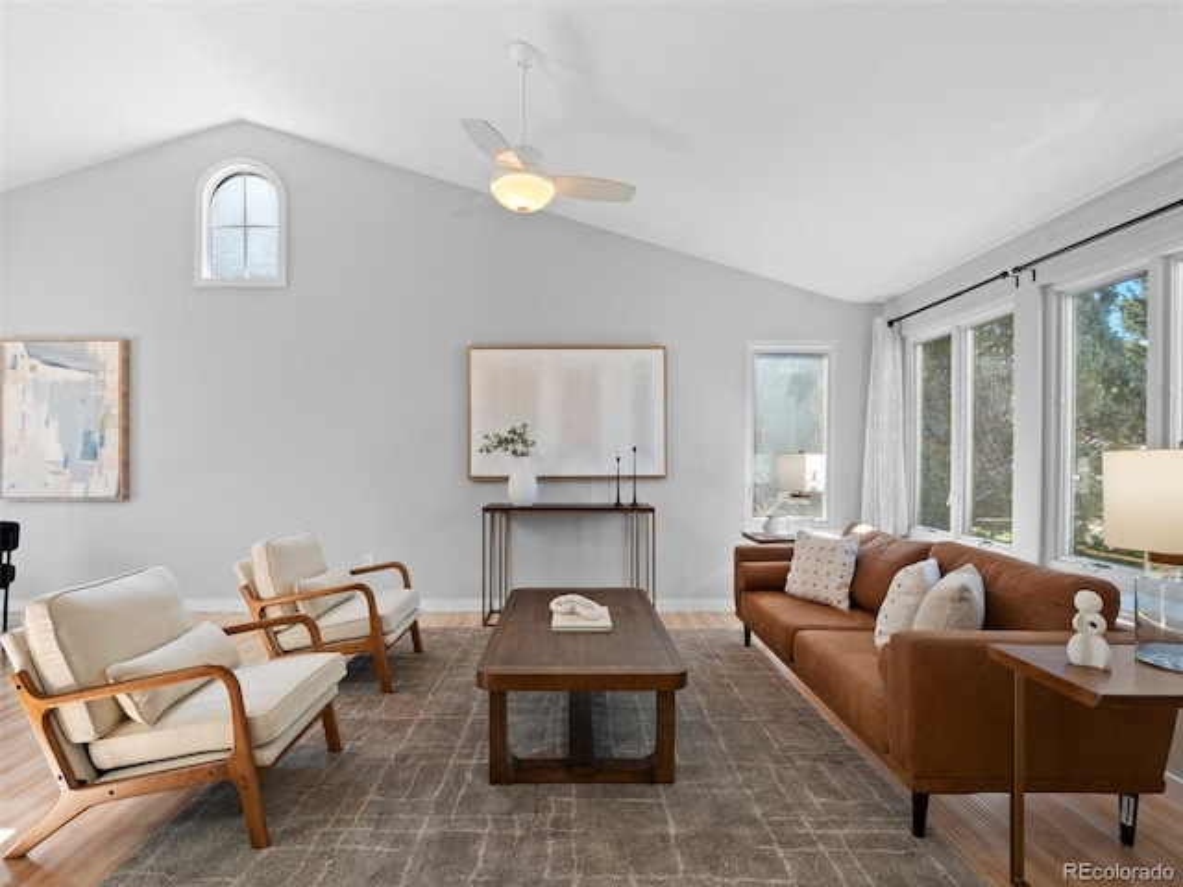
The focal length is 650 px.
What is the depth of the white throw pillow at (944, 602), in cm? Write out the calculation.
Edge pixels: (916, 612), (985, 611)
Actual size ≈ 24.9 cm
Size in pixels = sqrt((985 - 916)^2 + (612 - 611)^2) = 69 px
Depth = focal length * actual size / size in pixels = 650 * 24.9 / 69 = 234.6 cm
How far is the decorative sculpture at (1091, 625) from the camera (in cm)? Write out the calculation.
Edge pixels: (1096, 592), (1084, 667)
Actual size ≈ 20.7 cm
Size in pixels = sqrt((1096 - 1084)^2 + (667 - 592)^2) = 76 px
Depth = focal length * actual size / size in pixels = 650 * 20.7 / 76 = 177.0 cm
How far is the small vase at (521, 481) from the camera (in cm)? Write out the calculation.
Edge pixels: (522, 456), (522, 505)
Actual size ≈ 36.2 cm
Size in pixels = 505 - 456 = 49 px
Depth = focal length * actual size / size in pixels = 650 * 36.2 / 49 = 480.2 cm
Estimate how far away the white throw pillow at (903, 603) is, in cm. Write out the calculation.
Edge pixels: (931, 558), (877, 648)
Actual size ≈ 43.4 cm
Size in pixels = sqrt((931 - 877)^2 + (648 - 558)^2) = 105 px
Depth = focal length * actual size / size in pixels = 650 * 43.4 / 105 = 268.7 cm
